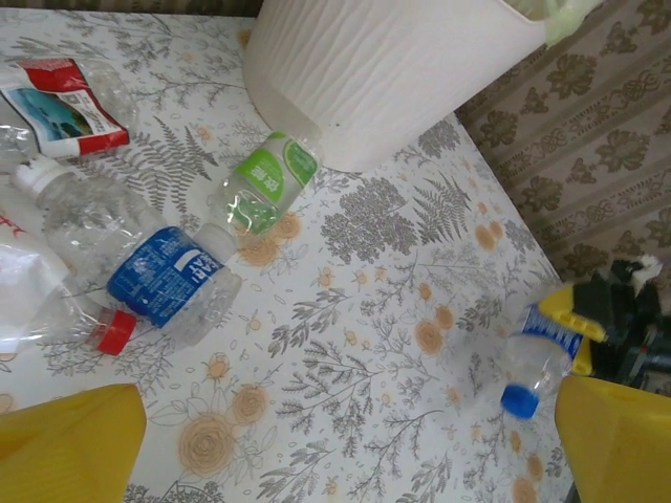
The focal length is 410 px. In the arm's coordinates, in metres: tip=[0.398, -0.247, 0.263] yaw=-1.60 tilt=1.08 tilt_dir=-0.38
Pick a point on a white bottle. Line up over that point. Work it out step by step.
White bottle: pixel (120, 246)
Spot straight below the gripper: (151, 459)
Offset right in the image: about -0.054 m
Offset up in the image: about 0.118 m
Image right, in the arm's axes = (cos(yaw), sin(yaw)) = (cos(-1.60), sin(-1.60)) = (-0.029, -1.000)
Image up, in the arm's axes = (-sin(yaw), cos(yaw)) = (1.000, -0.029)
Move = offset right * image right + offset up * image up = -0.054 * (-0.029, -1.000) + 0.118 * (1.000, -0.029) = (0.120, 0.051) m
Target = tip + move = (0.398, -0.247) + (0.120, 0.051) = (0.518, -0.196) m
Length of the move = sqrt(0.120^2 + 0.051^2) = 0.130 m
Lined up before the move (within 0.02 m)? 0.130 >= 0.02, so no
